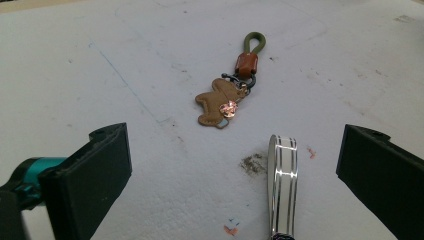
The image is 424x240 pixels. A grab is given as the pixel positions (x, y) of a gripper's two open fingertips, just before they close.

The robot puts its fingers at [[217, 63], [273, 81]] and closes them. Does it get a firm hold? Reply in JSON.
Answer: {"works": true}

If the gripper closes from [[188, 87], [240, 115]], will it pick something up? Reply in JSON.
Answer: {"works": false, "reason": "slips"}

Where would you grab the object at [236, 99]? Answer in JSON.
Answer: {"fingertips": [[214, 71], [262, 96]]}

